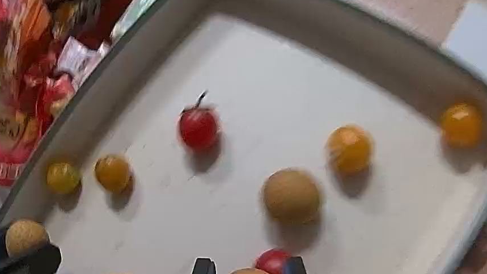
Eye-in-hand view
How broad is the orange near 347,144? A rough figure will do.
20 millimeters.
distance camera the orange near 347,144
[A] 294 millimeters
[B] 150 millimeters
B
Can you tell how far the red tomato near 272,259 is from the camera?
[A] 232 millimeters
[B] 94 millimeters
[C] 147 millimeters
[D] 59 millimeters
C
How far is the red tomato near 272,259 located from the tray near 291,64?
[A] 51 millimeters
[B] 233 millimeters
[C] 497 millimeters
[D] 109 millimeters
D
